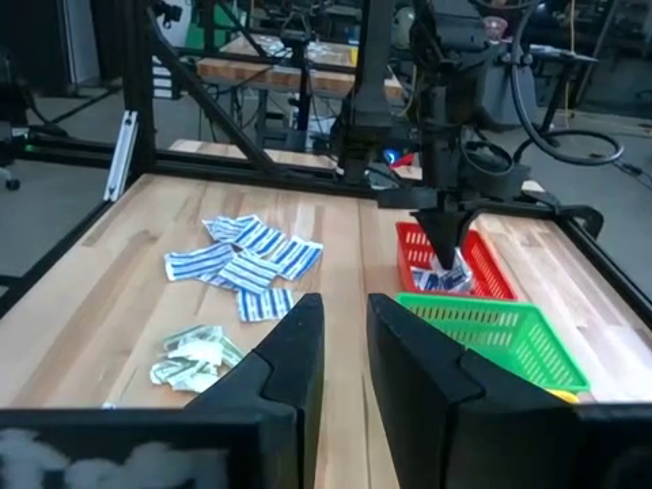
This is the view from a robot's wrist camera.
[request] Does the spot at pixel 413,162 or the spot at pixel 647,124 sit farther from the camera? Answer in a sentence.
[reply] Out of the spot at pixel 413,162 and the spot at pixel 647,124, the one further from the camera is the spot at pixel 647,124.
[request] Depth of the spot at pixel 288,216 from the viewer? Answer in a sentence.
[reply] Relative to the camera, the spot at pixel 288,216 sits at a depth of 68.3 cm.
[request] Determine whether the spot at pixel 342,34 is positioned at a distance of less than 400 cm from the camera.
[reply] Yes.
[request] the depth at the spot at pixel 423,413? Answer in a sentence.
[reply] Looking through the camera, the spot at pixel 423,413 is about 7.0 cm away.
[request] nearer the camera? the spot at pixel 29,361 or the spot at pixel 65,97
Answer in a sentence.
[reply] Comparing how far the spot at pixel 29,361 and the spot at pixel 65,97 are from the camera, the nearer is the spot at pixel 29,361.
